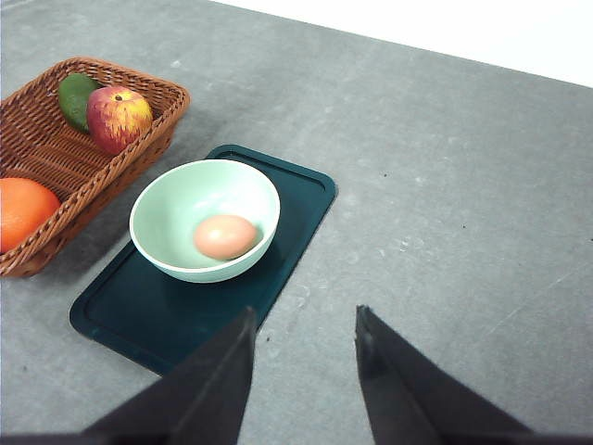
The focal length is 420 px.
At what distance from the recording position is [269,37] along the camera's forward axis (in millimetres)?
689

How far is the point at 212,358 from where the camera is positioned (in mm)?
92

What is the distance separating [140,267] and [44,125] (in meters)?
0.255

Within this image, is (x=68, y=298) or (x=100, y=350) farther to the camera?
(x=68, y=298)

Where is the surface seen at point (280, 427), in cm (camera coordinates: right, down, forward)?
(-1.9, 16.1, 32.8)

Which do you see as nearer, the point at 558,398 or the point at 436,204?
the point at 558,398

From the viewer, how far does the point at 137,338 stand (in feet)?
1.210

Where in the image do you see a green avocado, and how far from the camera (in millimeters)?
[77, 93], 493 millimeters

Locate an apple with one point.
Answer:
(119, 115)

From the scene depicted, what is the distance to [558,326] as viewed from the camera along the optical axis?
379mm

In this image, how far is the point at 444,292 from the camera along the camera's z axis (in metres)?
0.400

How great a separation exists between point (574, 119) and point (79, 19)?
79.3cm

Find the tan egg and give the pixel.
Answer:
(224,236)

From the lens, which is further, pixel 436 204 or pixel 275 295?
pixel 436 204

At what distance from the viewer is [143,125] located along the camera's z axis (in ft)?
1.530

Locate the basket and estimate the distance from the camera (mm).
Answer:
[65,158], 507 mm

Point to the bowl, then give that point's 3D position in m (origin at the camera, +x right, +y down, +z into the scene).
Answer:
(177, 209), at (-0.128, -0.012, 0.424)

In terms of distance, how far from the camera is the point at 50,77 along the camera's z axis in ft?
1.677

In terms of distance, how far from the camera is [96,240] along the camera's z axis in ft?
1.436

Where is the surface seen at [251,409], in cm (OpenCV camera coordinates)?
(-4.2, 15.0, 33.7)

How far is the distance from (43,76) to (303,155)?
1.066 ft

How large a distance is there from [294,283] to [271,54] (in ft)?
1.341
